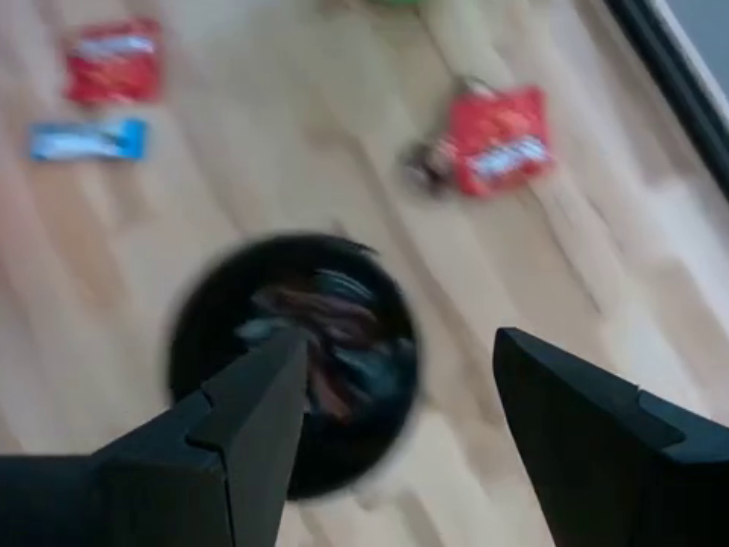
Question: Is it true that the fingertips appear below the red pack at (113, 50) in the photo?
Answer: yes

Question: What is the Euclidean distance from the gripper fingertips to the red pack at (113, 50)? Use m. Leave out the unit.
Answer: 0.422

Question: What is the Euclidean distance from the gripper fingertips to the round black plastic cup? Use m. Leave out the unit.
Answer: 0.214

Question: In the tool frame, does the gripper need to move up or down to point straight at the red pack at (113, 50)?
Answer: up

